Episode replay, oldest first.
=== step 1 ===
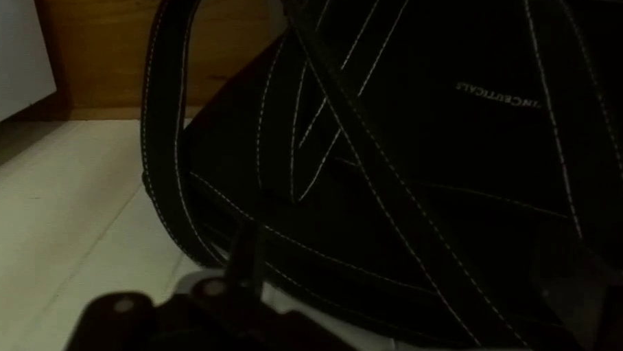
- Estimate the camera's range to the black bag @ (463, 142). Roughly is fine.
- around 379 mm
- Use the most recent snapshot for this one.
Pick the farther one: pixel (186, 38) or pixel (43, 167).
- pixel (43, 167)
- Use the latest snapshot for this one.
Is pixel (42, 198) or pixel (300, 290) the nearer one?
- pixel (300, 290)
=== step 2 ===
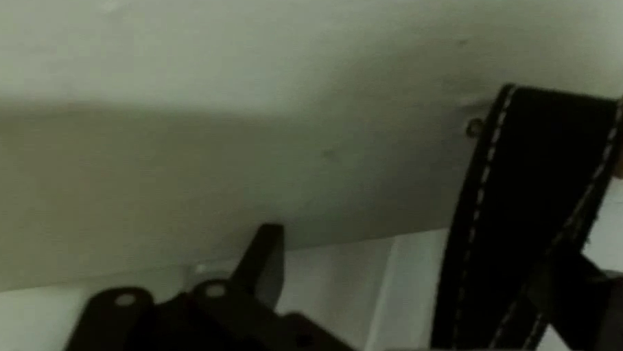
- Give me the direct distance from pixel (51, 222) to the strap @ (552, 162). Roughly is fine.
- around 136 mm
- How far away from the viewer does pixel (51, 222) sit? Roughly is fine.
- around 136 mm
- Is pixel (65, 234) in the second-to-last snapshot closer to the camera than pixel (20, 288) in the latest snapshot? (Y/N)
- N
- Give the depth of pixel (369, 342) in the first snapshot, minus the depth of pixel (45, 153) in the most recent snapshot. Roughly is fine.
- 201 mm
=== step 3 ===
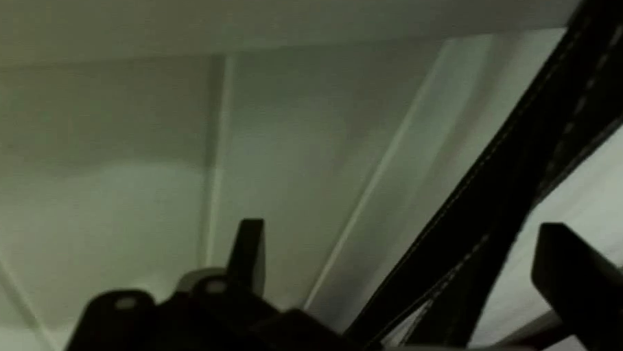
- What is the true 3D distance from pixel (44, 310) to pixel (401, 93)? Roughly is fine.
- around 178 mm
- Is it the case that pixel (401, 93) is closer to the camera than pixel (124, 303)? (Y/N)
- N
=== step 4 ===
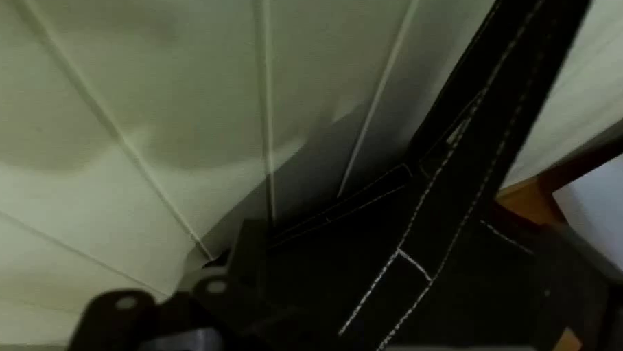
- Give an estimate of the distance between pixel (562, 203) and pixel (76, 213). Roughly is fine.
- around 1122 mm
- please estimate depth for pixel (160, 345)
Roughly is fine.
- around 108 mm
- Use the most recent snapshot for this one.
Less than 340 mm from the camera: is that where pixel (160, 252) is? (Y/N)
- N
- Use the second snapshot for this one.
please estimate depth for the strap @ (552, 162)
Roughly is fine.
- around 134 mm
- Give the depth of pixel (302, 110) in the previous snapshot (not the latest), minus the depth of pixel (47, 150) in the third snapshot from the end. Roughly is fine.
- 58 mm
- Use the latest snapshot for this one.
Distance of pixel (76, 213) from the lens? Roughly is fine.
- around 302 mm
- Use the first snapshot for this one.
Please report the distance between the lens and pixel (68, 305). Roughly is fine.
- around 371 mm
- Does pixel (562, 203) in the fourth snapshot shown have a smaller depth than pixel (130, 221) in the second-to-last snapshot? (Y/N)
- N
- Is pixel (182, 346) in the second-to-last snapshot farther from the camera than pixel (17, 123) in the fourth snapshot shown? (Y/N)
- N
